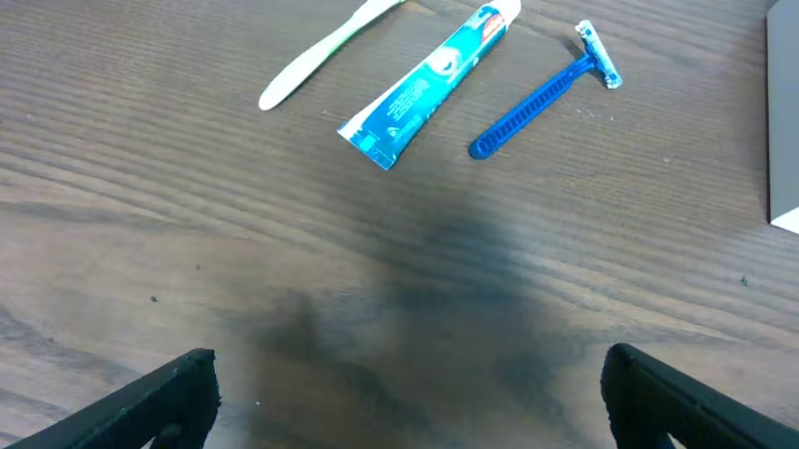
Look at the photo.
<question>If your eyes travel up the frame, which of the toothpaste tube at pixel (381,130) or the blue razor at pixel (594,60) is the final one they meet?</question>
<answer>the blue razor</answer>
<question>Turning the picture a quarter turn clockwise, is the blue razor at pixel (594,60) then below or above the toothpaste tube at pixel (381,130)?</question>
<answer>below</answer>
<question>Seen from in front of a backlit sign showing this photo, does the blue razor at pixel (594,60) appear to the left or right of the toothpaste tube at pixel (381,130)?</question>
<answer>right</answer>
<question>If y increases upward from the bottom of the image, is the y of the blue razor at pixel (594,60) minus the y of the toothpaste tube at pixel (381,130) positive or negative?</question>
<answer>positive</answer>
